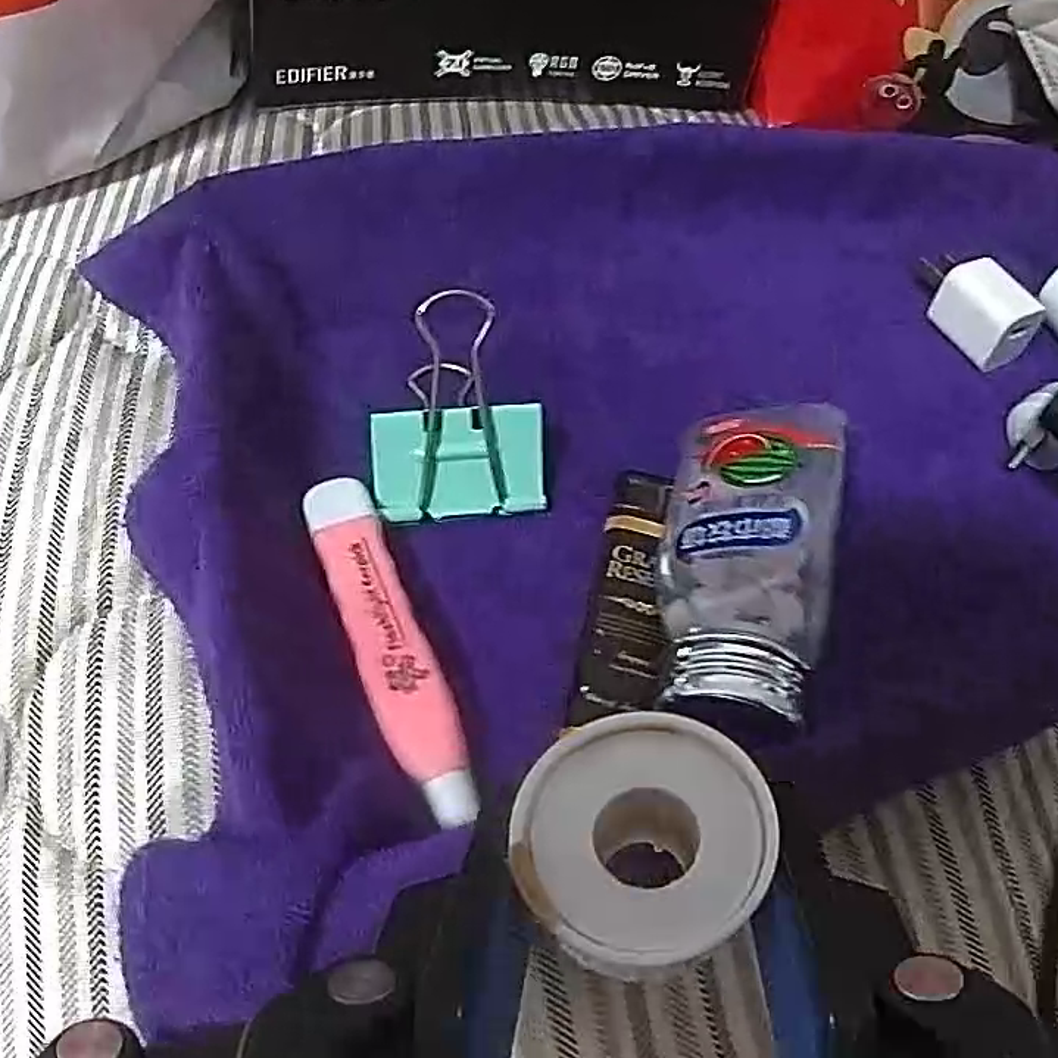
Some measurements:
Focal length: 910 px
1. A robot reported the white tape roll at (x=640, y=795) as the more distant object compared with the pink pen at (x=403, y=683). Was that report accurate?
No
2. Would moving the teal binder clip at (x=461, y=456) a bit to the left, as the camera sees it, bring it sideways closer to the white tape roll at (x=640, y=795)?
No
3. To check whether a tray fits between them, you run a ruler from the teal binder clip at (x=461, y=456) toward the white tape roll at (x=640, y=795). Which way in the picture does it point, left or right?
Right
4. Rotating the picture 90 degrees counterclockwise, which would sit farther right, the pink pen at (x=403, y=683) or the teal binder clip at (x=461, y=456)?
The pink pen
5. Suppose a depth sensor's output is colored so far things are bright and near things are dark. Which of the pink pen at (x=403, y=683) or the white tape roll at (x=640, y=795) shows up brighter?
The pink pen
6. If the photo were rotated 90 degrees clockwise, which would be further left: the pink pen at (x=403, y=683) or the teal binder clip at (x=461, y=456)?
The pink pen
